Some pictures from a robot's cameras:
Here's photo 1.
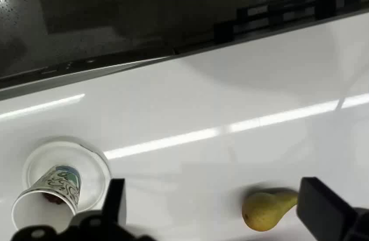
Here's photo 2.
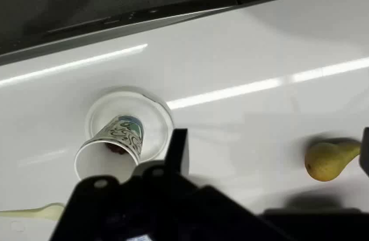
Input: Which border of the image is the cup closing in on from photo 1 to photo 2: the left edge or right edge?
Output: right edge
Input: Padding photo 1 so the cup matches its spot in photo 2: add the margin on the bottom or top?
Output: bottom
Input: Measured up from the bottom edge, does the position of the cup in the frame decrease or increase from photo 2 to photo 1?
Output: decrease
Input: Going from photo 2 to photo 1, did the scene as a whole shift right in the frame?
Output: no
